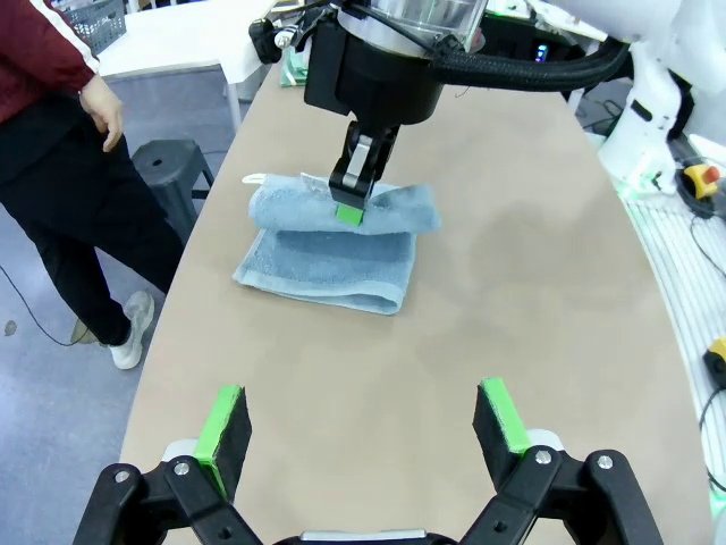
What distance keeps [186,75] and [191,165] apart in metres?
1.75

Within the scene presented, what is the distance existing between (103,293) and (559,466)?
126.7 cm

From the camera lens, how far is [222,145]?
2026 mm

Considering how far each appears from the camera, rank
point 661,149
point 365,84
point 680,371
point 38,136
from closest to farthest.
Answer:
1. point 365,84
2. point 680,371
3. point 38,136
4. point 661,149

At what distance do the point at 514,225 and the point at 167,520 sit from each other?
491 millimetres

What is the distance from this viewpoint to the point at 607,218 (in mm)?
515

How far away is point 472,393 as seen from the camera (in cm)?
36.1

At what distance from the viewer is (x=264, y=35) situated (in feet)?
0.82

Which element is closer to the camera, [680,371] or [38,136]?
[680,371]

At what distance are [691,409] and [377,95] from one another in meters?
0.46

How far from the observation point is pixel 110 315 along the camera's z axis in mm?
1103

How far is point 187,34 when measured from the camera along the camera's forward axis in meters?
0.91

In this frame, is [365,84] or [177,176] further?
[177,176]

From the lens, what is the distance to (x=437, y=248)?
0.46m

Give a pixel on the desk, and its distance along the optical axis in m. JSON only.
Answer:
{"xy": [511, 295], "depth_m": 0.428}

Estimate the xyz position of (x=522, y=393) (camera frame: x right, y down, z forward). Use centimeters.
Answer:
(15.3, 10.8, 36.1)

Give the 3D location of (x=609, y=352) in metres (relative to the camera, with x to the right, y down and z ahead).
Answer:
(0.271, 0.079, 0.388)

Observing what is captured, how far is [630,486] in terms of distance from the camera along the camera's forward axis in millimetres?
75
